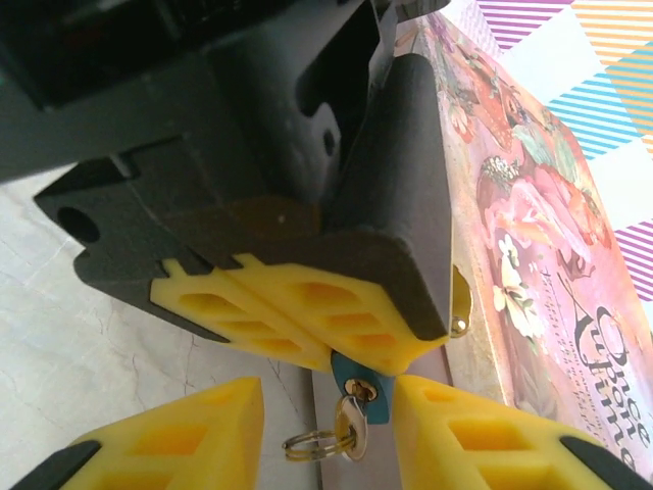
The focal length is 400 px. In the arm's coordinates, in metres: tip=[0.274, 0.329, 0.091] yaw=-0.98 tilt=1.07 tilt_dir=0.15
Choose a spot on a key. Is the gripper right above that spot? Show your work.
Key: at (350, 417)
Going straight down, the gripper lands at: (328, 397)
Offset right in the image ≈ 0.006 m
Offset up in the image ≈ -0.004 m
Image right, in the arm's axes = (cos(yaw), sin(yaw)) = (cos(-0.98), sin(-0.98)) = (0.557, -0.830)
Image up, in the arm's axes = (-sin(yaw), cos(yaw)) = (0.830, 0.557)
Move = offset right * image right + offset up * image up = 0.006 * (0.557, -0.830) + (-0.004) * (0.830, 0.557) = (0.000, -0.007) m
Goal = tip + move = (0.274, 0.329) + (0.000, -0.007) = (0.274, 0.322) m
Distance to move = sqrt(0.000^2 + (-0.007)^2) = 0.007 m
Lined up (within 0.02 m)? 0.007 < 0.02, so yes
